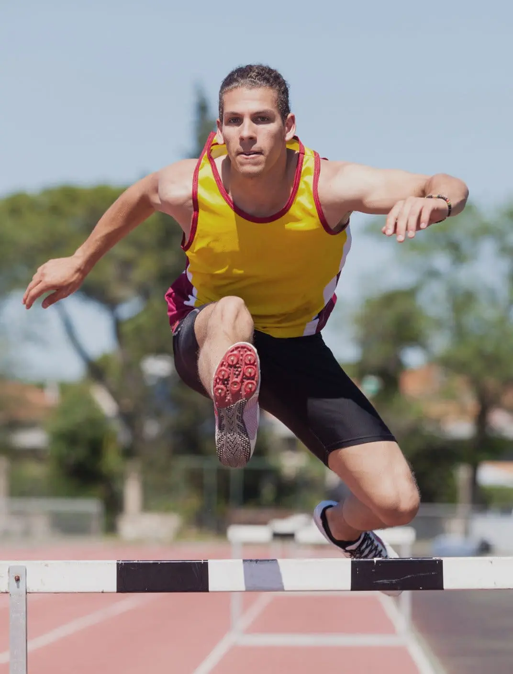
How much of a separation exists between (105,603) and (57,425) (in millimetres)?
27190

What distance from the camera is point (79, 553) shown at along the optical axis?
23172 millimetres

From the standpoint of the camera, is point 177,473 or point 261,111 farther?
point 177,473

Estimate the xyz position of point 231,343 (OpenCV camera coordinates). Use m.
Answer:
(-0.09, 0.02, 3.60)

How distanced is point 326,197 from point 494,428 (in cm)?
3697

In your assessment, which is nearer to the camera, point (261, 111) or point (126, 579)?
point (126, 579)

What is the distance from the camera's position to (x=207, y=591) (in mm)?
3225

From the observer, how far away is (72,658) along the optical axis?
6648 mm

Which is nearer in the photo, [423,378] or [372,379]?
[372,379]

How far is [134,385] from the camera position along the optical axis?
116ft

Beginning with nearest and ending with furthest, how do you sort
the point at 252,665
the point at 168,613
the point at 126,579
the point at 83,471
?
the point at 126,579 → the point at 252,665 → the point at 168,613 → the point at 83,471

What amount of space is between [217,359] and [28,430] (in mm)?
43896

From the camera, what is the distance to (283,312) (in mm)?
4176

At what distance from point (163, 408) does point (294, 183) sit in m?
31.6

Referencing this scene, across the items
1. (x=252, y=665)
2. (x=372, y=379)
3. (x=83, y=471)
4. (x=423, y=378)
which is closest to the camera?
(x=252, y=665)

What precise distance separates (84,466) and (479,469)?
49.6 ft

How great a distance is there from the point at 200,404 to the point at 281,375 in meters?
30.5

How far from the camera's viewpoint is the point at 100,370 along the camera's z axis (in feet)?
121

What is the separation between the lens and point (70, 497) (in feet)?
119

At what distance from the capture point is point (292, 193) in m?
3.90

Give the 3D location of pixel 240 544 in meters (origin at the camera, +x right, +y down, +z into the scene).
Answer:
(-0.14, 1.91, 9.23)

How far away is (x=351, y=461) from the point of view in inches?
161

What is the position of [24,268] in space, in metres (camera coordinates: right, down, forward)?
(-8.81, -2.60, 38.03)
